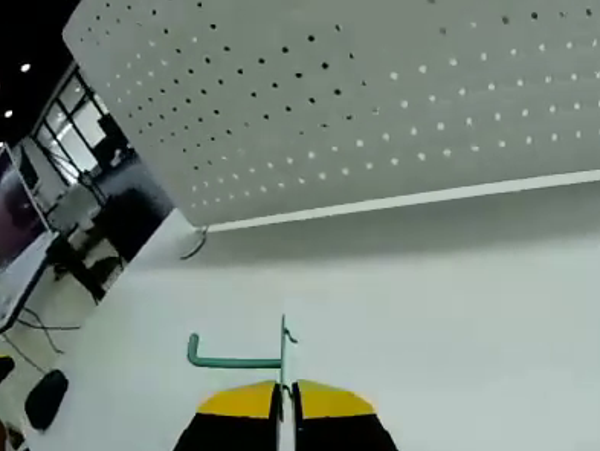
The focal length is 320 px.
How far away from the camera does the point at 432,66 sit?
0.214 meters

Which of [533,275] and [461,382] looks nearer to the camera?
[461,382]

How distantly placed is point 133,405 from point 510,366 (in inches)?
12.70

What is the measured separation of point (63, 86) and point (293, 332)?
598.9 centimetres

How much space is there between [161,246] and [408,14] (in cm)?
49.3

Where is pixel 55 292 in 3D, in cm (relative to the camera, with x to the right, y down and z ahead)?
(-294.3, 80.4, 302.2)

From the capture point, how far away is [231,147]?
34.2cm

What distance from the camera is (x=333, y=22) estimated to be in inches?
8.49

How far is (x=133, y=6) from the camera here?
0.245 m

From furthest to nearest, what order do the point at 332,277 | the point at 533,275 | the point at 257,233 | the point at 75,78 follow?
the point at 75,78 → the point at 257,233 → the point at 332,277 → the point at 533,275

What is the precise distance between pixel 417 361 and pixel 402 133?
18.5 cm

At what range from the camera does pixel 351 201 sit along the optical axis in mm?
335

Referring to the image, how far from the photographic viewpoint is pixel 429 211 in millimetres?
288

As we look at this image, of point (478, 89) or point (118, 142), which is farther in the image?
point (118, 142)

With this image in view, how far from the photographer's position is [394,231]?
0.292 metres

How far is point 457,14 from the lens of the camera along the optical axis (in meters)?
0.177

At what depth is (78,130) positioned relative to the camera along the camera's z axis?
4415mm

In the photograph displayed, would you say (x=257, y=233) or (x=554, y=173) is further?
(x=257, y=233)

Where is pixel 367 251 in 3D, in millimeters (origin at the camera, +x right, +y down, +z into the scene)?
(61, 23, 289)

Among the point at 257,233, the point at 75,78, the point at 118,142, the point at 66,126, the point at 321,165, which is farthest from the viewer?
the point at 66,126

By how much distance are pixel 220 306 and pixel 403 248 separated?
19.1 centimetres

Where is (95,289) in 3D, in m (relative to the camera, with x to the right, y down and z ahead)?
(-0.558, 0.174, 0.742)

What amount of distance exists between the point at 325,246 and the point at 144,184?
2.276 metres
